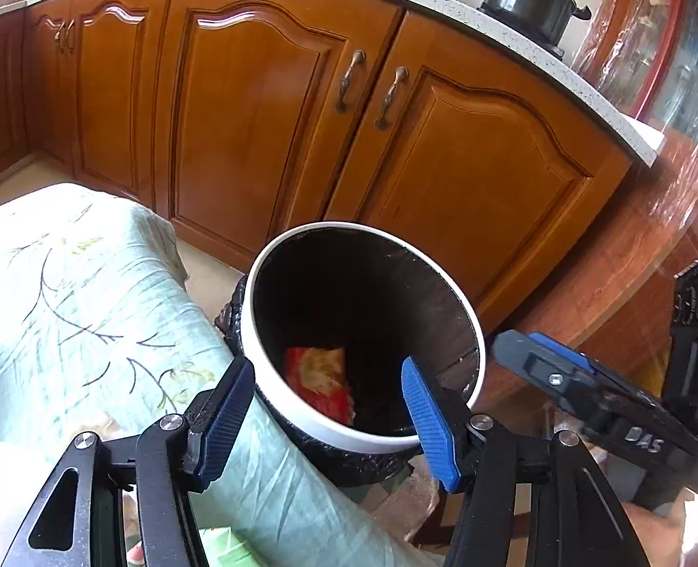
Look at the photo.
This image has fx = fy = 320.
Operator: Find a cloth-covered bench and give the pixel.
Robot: (63, 281)
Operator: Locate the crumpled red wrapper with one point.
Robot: (318, 377)
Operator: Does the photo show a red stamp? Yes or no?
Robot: no
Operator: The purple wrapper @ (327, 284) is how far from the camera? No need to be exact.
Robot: I can't see the purple wrapper here.
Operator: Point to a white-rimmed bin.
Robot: (464, 302)
